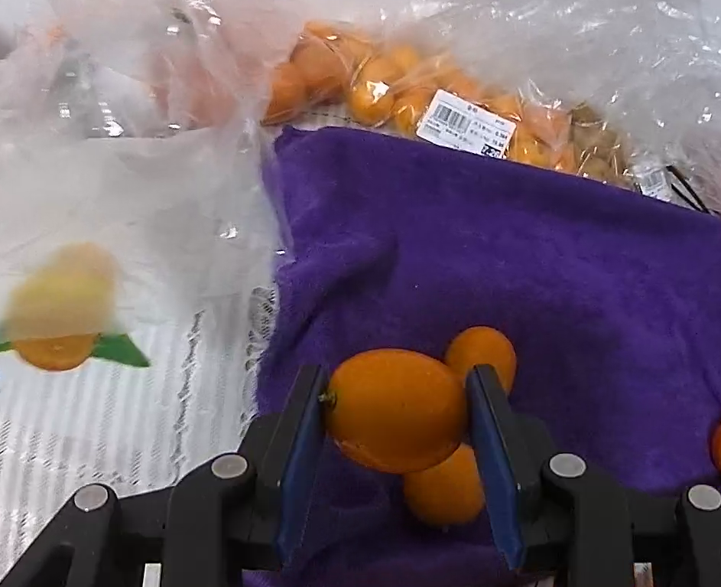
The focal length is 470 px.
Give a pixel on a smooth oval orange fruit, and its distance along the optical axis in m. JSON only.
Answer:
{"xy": [397, 408], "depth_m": 0.108}

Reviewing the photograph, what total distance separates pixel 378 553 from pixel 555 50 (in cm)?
34.3

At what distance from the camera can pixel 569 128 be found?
0.30 metres

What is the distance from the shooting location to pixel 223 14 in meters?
0.14

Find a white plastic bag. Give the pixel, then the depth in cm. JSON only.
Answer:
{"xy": [83, 201], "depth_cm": 21.7}

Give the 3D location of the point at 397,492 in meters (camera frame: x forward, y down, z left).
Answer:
(0.165, 0.075, -0.013)

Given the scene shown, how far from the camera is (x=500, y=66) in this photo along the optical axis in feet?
0.98

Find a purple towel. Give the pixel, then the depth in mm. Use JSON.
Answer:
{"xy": [557, 262], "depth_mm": 266}

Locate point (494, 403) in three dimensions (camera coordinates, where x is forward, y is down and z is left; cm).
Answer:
(9.9, 2.5, -2.9)

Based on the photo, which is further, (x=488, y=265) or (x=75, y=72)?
(x=488, y=265)

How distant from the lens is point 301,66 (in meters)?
0.28

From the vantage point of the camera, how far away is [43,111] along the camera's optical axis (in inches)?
5.61

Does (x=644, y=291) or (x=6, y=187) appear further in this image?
(x=644, y=291)

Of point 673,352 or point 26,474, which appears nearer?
point 26,474

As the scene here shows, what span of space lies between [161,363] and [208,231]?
7.3cm

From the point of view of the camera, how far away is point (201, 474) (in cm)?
7.8

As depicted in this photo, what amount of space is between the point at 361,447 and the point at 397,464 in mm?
10

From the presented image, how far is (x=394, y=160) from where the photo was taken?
241 mm

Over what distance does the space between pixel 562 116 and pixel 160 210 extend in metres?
0.28

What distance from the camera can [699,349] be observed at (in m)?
0.25
